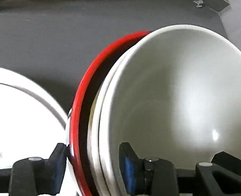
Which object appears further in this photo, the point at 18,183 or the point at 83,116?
the point at 83,116

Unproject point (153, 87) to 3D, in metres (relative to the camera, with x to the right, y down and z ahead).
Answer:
(0.026, -0.008, 0.191)

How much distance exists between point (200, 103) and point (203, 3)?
1.682 ft

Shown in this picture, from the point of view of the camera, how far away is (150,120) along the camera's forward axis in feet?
0.665

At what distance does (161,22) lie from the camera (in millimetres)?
488

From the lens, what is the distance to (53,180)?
9.8 cm

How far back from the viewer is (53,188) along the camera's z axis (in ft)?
0.322

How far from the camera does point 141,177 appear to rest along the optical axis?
101 mm

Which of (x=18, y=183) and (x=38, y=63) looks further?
(x=38, y=63)

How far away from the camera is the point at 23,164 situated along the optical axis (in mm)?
91

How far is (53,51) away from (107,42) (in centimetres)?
9.8

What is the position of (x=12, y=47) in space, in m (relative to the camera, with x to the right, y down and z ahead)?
(-0.143, -0.066, 0.300)

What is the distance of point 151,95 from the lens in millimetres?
195

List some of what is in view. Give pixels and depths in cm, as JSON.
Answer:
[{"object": "red-rimmed bowl", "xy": [78, 120], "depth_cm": 13.7}]

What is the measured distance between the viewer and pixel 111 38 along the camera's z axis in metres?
0.397

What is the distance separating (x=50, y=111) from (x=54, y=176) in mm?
168

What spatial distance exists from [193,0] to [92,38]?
36.9 centimetres

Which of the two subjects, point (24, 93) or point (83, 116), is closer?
point (83, 116)
